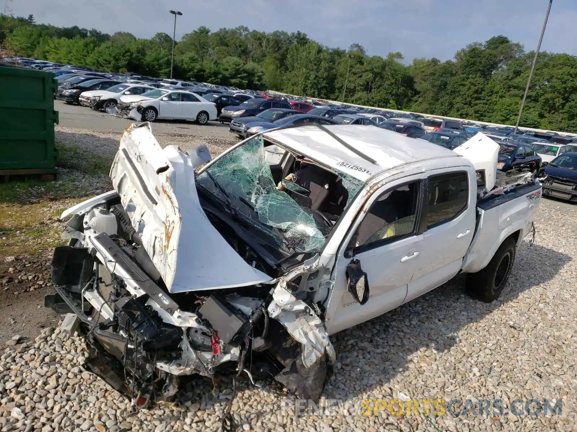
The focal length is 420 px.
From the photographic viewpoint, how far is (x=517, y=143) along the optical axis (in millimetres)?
15586

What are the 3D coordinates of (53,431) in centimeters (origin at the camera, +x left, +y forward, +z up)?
(152, 272, -140)

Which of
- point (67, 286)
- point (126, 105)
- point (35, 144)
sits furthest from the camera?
point (126, 105)

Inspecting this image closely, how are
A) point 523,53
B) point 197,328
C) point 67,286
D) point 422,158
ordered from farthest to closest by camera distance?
point 523,53 > point 422,158 > point 67,286 > point 197,328

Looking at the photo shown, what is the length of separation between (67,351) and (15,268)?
67.2 inches

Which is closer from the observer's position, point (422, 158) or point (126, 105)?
point (422, 158)

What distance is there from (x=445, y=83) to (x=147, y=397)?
67.2 metres

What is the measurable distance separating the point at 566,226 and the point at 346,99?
65.8 m

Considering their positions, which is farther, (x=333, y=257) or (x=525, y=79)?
(x=525, y=79)

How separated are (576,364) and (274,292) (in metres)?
3.51

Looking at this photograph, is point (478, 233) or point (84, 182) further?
point (84, 182)

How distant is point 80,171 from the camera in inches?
336

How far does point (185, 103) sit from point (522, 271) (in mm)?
16600

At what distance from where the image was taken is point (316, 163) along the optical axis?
12.2ft

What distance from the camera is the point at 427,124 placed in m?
28.1

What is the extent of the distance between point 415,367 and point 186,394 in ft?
6.87

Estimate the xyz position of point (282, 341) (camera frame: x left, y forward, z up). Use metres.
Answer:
(0.04, 3.03, -0.91)

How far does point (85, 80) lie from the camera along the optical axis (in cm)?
2312

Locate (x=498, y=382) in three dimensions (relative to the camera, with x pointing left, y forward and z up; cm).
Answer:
(-193, 385, -153)

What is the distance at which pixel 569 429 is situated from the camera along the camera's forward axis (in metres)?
3.39

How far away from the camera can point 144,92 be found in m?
19.9

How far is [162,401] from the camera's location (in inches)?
116

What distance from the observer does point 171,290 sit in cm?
254
